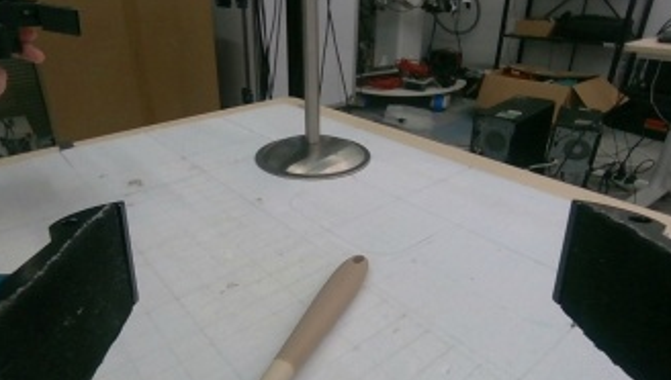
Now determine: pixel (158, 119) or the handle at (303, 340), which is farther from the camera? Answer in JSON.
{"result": "pixel (158, 119)"}

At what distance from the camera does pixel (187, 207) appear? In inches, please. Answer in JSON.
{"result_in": 17.6}

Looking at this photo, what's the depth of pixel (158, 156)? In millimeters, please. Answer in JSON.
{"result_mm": 573}

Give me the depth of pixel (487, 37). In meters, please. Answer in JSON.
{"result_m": 3.392}

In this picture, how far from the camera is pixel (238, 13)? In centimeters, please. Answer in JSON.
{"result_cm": 223.0}

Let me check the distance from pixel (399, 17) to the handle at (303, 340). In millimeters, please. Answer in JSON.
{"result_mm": 3160}

